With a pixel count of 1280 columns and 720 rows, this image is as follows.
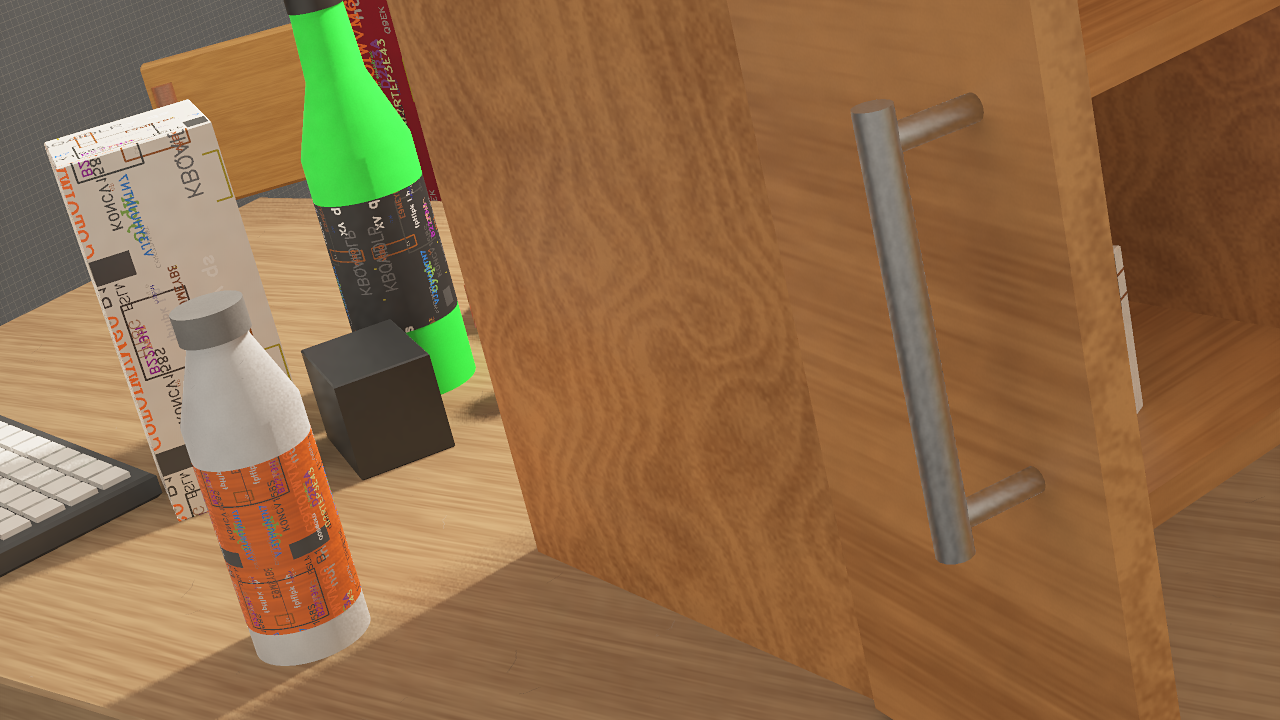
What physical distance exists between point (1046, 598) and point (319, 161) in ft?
1.856

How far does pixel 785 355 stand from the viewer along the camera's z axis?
65.2cm

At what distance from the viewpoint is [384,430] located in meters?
0.974

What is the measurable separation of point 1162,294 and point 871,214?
18.01 inches

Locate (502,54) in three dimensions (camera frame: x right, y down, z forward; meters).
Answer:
(-0.050, -0.112, 0.718)

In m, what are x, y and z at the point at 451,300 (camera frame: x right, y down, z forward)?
(-0.102, -0.032, 1.062)

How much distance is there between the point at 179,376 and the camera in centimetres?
96.0

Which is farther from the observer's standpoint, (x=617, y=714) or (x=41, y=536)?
(x=41, y=536)

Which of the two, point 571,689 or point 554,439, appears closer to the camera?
point 571,689

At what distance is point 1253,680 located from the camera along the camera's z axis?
652 millimetres

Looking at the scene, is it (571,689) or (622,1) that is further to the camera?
(571,689)

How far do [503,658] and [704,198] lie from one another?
228 mm

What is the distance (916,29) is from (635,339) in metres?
0.240

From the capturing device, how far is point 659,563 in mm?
778

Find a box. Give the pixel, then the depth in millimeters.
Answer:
[378,398], 969 millimeters

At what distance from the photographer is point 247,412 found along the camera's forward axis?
0.776m

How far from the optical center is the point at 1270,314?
866mm

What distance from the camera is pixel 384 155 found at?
1016mm
